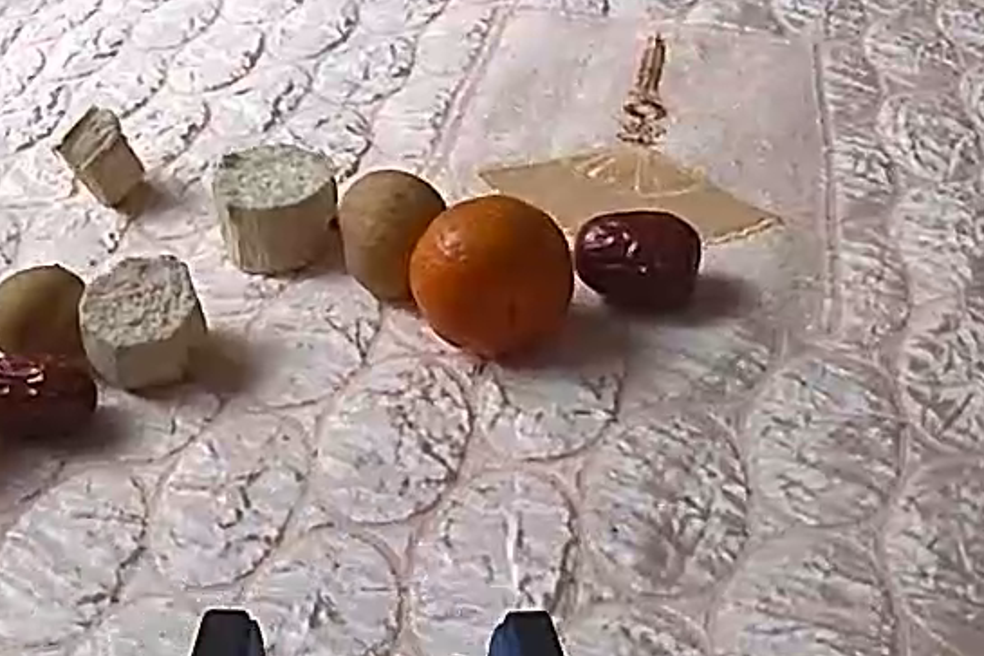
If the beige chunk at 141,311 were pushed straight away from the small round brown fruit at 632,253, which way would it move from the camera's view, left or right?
left
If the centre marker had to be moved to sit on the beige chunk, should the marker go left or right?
left
